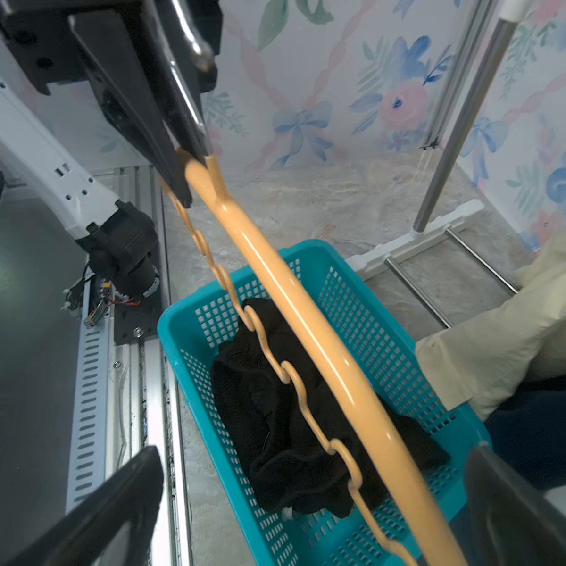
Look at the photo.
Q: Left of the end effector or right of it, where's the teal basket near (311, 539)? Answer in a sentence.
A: That's left.
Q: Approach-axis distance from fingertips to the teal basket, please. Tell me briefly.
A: Close to 143 millimeters.
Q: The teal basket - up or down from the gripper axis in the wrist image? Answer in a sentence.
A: Shift down, then it points at the teal basket.
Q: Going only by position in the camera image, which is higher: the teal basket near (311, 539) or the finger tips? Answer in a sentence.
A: In the camera image, the finger tips appear higher than the teal basket near (311, 539).
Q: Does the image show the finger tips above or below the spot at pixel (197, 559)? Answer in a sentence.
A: The finger tips appear above the spot at pixel (197, 559) in the image.
